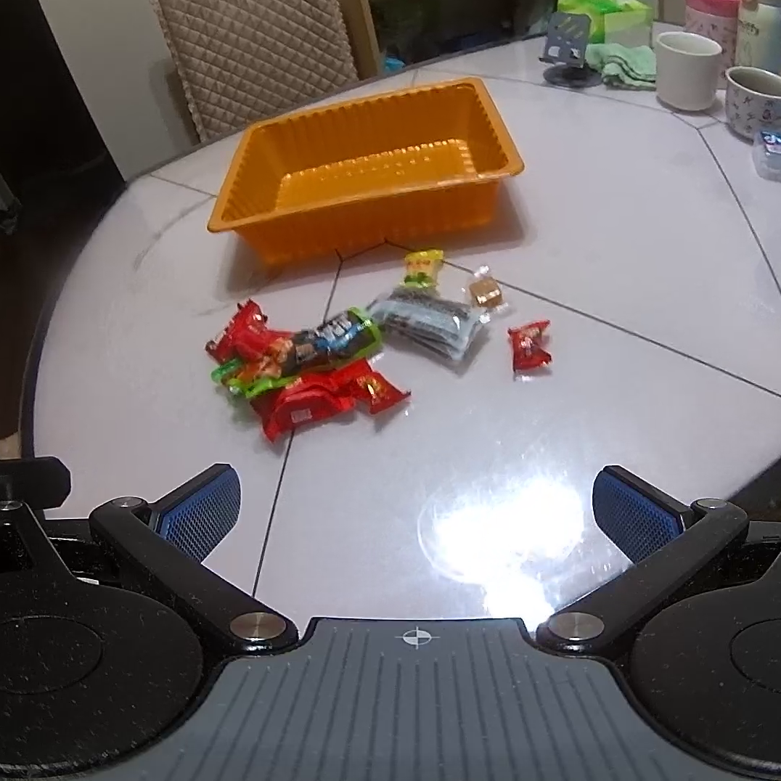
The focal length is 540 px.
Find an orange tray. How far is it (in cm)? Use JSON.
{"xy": [407, 166], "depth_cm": 57.8}
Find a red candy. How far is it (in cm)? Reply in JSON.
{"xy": [528, 337], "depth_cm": 37.5}
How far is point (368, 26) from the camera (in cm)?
107.8
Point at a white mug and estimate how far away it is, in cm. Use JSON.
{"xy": [685, 58], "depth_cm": 52.3}
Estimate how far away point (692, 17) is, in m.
0.573
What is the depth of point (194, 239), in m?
0.566
